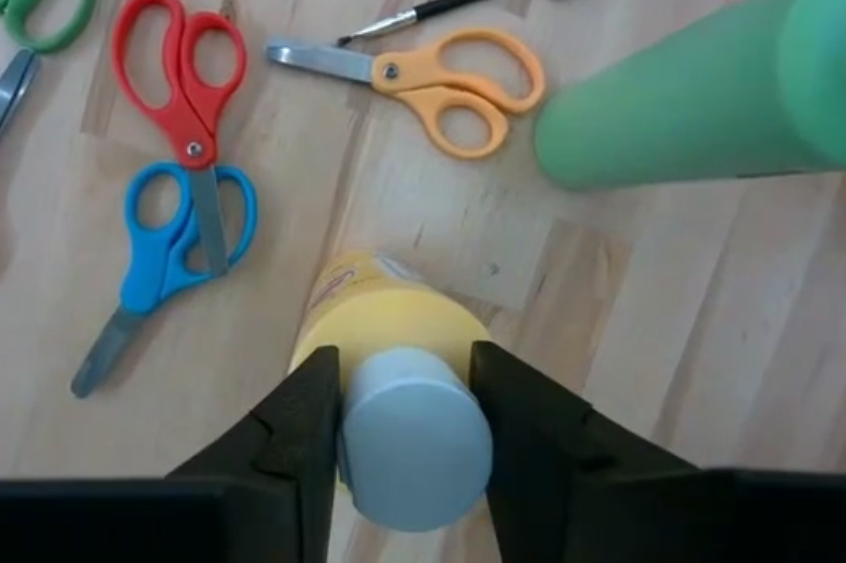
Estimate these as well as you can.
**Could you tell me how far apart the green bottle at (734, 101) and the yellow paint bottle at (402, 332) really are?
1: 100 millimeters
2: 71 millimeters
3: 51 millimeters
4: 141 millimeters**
1: 100 millimeters

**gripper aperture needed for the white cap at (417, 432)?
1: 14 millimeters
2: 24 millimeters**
2: 24 millimeters

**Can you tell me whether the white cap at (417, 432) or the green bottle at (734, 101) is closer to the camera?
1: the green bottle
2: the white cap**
2: the white cap

